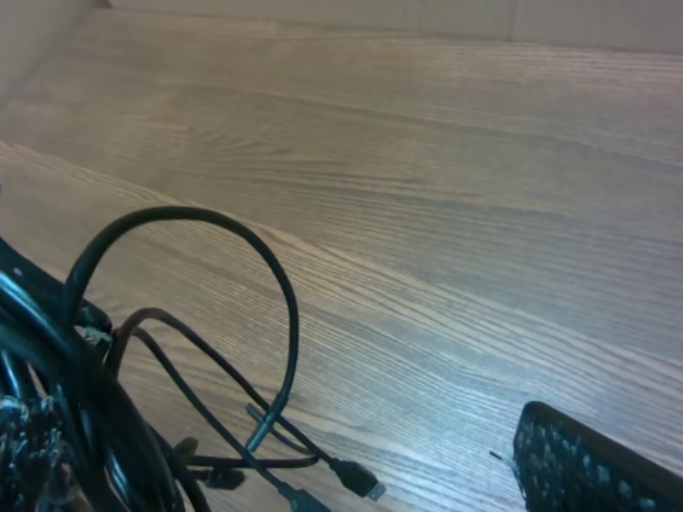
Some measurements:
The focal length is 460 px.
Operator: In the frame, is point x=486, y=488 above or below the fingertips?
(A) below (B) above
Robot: (A)
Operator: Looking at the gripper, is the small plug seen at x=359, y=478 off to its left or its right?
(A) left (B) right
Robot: (B)
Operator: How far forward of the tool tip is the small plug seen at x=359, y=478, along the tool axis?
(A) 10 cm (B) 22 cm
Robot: (B)
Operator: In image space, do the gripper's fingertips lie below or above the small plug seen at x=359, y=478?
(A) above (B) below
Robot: (A)
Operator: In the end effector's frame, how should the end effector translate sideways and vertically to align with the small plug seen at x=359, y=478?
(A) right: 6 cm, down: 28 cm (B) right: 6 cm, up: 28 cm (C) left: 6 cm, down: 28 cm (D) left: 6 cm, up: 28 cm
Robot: (A)
